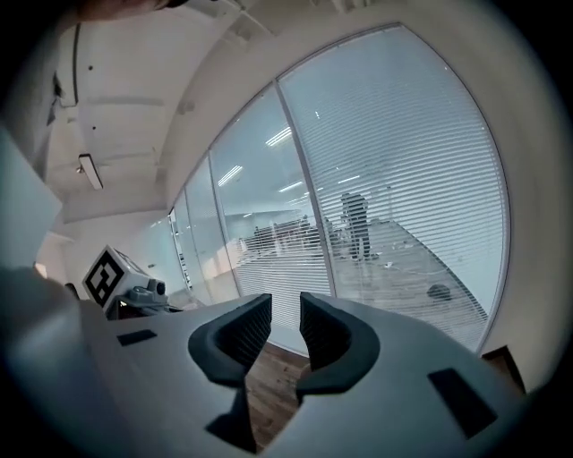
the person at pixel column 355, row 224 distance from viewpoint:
27 in.
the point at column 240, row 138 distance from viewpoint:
42 in.
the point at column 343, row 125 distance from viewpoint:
24 in.
